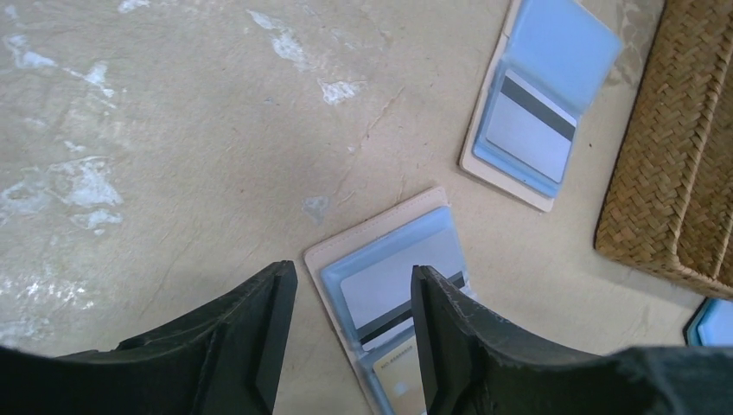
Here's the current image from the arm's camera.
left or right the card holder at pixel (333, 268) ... left
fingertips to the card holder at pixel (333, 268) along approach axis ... 4.2cm
